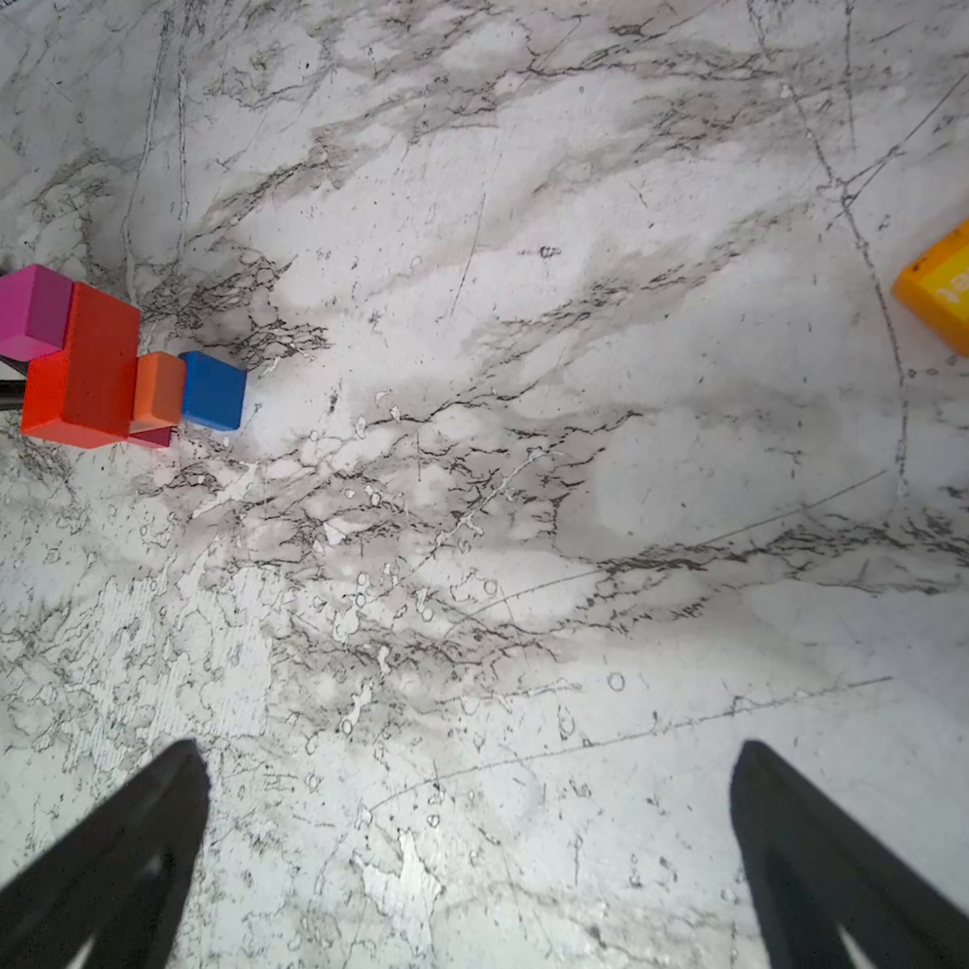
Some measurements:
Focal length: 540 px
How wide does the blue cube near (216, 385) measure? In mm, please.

27 millimeters

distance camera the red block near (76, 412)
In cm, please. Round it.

22 centimeters

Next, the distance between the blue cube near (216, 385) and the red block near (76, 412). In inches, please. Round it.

2 inches

